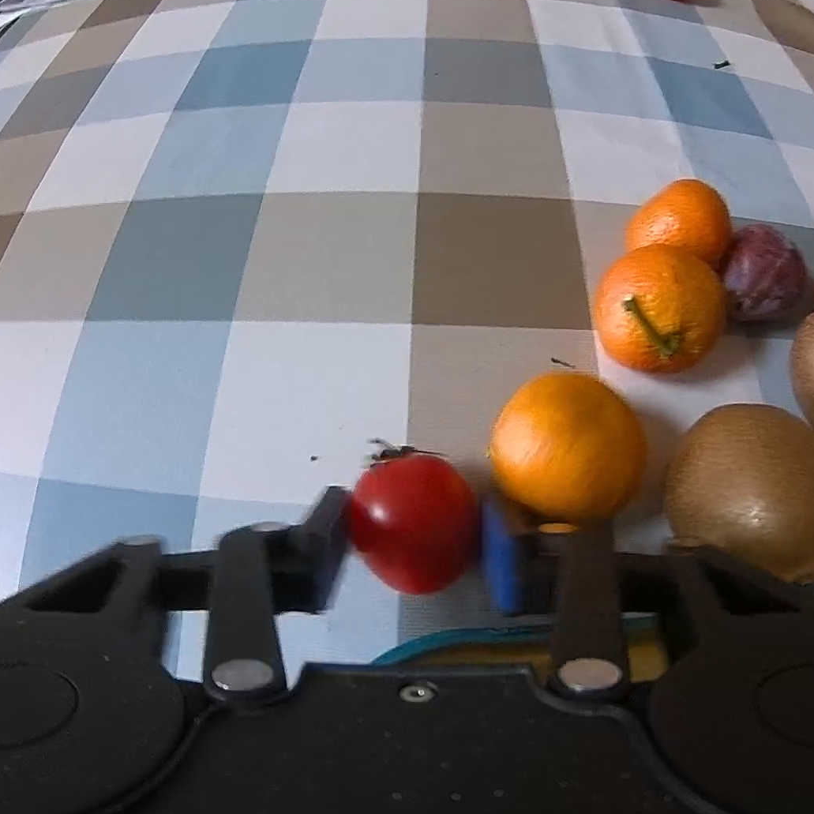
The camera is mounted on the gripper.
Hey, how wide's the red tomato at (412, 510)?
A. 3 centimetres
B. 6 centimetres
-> A. 3 centimetres
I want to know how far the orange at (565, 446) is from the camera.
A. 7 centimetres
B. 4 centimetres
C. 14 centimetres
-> C. 14 centimetres
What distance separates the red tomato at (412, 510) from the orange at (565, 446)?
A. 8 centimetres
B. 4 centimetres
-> B. 4 centimetres
